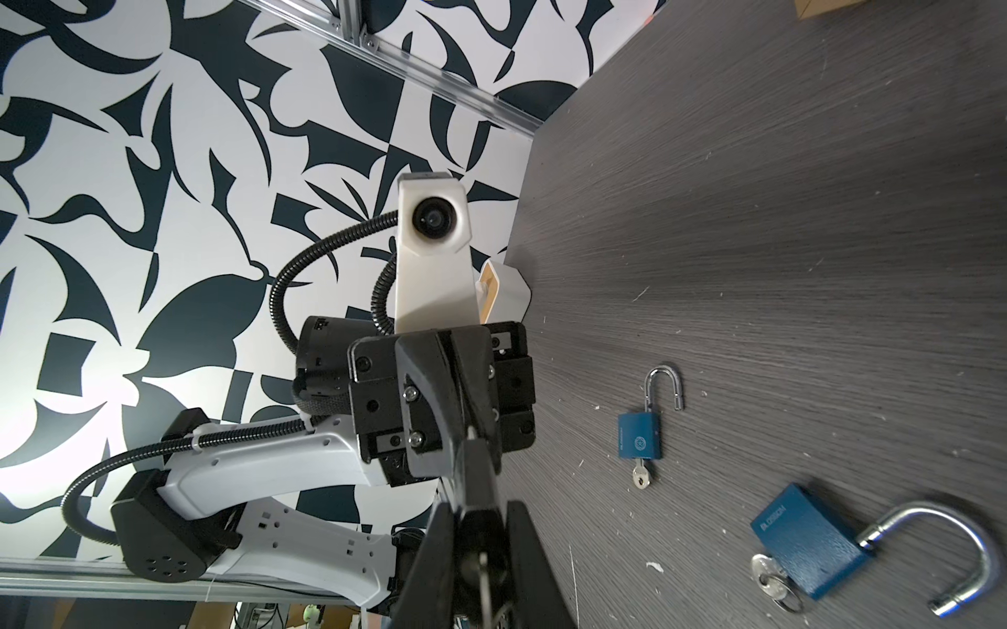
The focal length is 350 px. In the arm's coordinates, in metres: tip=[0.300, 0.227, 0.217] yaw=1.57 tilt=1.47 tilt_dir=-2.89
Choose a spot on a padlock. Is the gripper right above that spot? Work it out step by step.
Padlock: at (805, 535)
Going straight down, the gripper lands at: (919, 594)
Error right in the image ~ -0.021 m
Error up in the image ~ 0.025 m
Image right, in the arm's axes = (cos(yaw), sin(yaw)) = (cos(1.57), sin(1.57)) = (0.001, 1.000)
Image up, in the arm's axes = (-sin(yaw), cos(yaw)) = (-1.000, 0.001)
Move = error right * image right + error up * image up = -0.021 * (0.001, 1.000) + 0.025 * (-1.000, 0.001) = (-0.025, -0.021) m
New position = tip + move = (0.300, 0.227) + (-0.025, -0.021) = (0.275, 0.206) m
Distance to move = sqrt((-0.025)**2 + (-0.021)**2) = 0.033 m
Lined up (within 0.02 m)? 0.033 >= 0.02, so no
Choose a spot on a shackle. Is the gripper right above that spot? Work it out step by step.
Shackle: at (662, 368)
Going straight down, the gripper lands at: (919, 594)
Error right in the image ~ -0.055 m
Error up in the image ~ 0.155 m
Image right, in the arm's axes = (cos(yaw), sin(yaw)) = (cos(1.57), sin(1.57)) = (0.001, 1.000)
Image up, in the arm's axes = (-sin(yaw), cos(yaw)) = (-1.000, 0.001)
Move = error right * image right + error up * image up = -0.055 * (0.001, 1.000) + 0.155 * (-1.000, 0.001) = (-0.155, -0.055) m
New position = tip + move = (0.300, 0.227) + (-0.155, -0.055) = (0.145, 0.172) m
Distance to move = sqrt((-0.155)**2 + (-0.055)**2) = 0.164 m
Lined up (within 0.02 m)? 0.164 >= 0.02, so no
